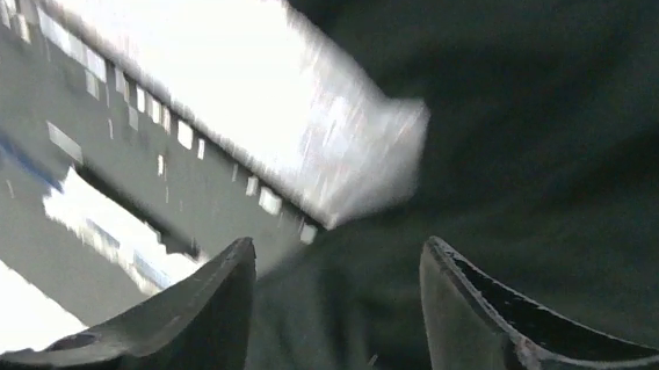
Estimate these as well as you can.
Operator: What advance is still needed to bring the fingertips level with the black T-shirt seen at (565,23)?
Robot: 2.0 inches.
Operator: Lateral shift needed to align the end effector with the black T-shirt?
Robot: Right: 2.7 inches.
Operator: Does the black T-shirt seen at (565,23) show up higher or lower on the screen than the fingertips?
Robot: Higher.
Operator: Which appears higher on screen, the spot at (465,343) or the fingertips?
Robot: The fingertips.
